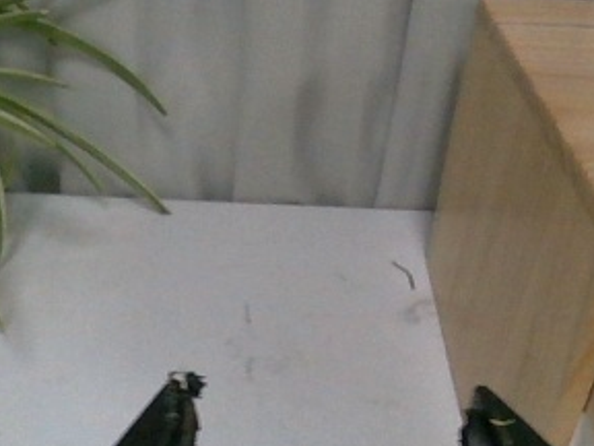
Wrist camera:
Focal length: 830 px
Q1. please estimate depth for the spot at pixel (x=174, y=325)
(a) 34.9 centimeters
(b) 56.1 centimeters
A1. (b)

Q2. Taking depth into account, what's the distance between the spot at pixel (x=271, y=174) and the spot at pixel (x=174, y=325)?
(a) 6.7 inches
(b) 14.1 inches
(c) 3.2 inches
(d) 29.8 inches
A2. (a)

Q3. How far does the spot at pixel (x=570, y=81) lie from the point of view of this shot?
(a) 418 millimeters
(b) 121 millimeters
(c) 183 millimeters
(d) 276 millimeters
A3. (a)

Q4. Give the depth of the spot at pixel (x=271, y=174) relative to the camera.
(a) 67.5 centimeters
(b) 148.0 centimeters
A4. (a)

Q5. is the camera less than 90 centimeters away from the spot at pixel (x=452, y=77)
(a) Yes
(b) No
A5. (a)

